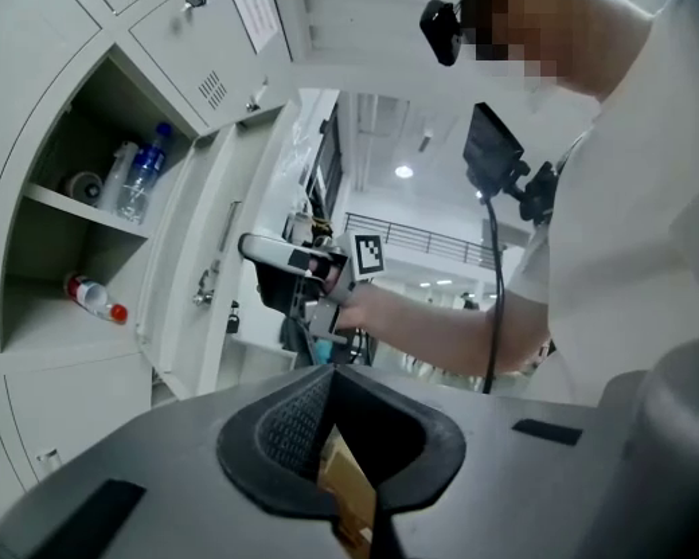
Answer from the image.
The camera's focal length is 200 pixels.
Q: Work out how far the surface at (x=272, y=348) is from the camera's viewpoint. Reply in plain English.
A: Roughly 0.60 m from the viewpoint.
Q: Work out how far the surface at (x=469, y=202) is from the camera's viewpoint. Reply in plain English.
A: Roughly 5.48 m from the viewpoint.
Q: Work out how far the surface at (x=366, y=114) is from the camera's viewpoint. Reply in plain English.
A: Roughly 3.68 m from the viewpoint.
